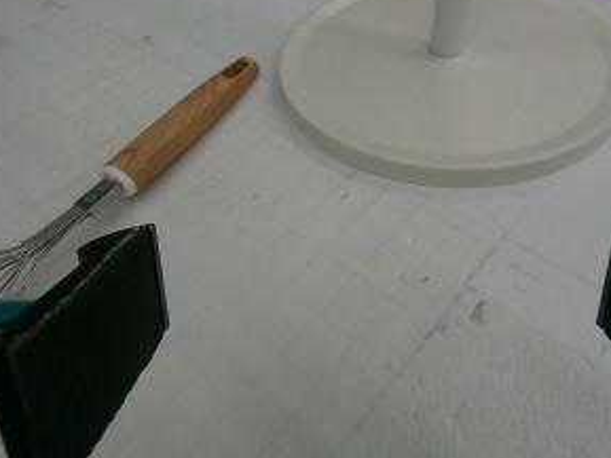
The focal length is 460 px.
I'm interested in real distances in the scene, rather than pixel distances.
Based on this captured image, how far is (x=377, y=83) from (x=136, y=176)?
0.138 meters

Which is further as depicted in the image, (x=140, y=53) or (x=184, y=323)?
(x=140, y=53)

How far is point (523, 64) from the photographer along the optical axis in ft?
0.822

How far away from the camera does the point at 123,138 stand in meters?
0.273

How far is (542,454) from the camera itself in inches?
5.62

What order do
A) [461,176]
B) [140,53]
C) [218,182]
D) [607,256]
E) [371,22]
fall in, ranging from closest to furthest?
1. [607,256]
2. [461,176]
3. [218,182]
4. [371,22]
5. [140,53]

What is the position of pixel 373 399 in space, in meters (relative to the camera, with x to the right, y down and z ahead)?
(0.024, 0.060, 0.161)

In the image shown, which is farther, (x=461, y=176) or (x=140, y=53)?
(x=140, y=53)

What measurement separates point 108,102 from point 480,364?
0.266 m

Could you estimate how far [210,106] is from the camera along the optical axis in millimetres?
261

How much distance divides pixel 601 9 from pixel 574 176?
0.169 metres

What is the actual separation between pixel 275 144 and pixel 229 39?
12.7 cm

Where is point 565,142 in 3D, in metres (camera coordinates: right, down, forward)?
(0.124, -0.041, 0.211)

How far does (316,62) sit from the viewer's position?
278mm

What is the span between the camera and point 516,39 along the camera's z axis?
266 millimetres

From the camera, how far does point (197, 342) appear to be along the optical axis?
184 mm

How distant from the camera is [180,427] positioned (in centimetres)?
16.4

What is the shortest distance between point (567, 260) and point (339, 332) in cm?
9.9

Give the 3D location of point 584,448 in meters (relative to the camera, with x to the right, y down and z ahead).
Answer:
(0.089, 0.070, 0.142)

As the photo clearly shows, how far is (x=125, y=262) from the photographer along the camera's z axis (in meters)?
0.081

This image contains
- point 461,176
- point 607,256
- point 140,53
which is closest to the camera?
point 607,256

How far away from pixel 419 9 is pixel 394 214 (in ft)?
0.560
